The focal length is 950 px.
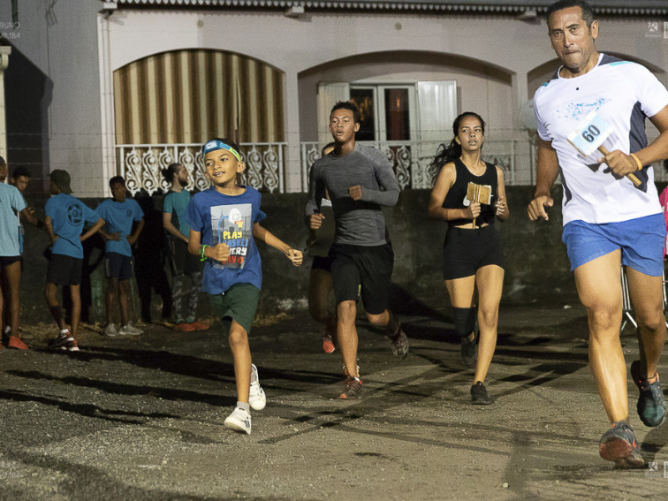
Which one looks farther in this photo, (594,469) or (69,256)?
(69,256)

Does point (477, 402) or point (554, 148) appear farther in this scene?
point (477, 402)

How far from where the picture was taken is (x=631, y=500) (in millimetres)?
3923

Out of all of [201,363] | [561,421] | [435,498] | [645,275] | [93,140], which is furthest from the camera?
[93,140]

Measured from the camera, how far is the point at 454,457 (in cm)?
484

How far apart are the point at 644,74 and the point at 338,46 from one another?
1329cm

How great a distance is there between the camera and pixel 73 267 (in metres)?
10.4

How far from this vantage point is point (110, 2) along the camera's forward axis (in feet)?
51.5

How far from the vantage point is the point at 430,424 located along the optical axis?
575cm

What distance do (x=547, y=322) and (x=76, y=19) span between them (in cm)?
1006

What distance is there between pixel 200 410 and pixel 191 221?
135 cm

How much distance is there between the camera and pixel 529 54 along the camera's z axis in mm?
18566

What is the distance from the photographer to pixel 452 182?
23.2 feet

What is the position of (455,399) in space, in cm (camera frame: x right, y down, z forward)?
(85, 104, 663)

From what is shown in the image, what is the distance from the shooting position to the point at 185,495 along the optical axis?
13.7ft

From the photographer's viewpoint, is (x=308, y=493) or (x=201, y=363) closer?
(x=308, y=493)

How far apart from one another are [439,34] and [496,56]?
120 cm

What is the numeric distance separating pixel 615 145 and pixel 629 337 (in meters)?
5.82

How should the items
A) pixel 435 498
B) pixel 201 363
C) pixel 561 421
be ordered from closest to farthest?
pixel 435 498 → pixel 561 421 → pixel 201 363

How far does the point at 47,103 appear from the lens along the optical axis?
17948mm

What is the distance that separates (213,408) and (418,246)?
25.5 feet

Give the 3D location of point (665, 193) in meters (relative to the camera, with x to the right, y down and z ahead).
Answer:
(3.41, -0.59, 9.78)

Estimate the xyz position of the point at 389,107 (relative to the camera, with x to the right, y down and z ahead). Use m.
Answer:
(1.10, -2.84, 18.88)
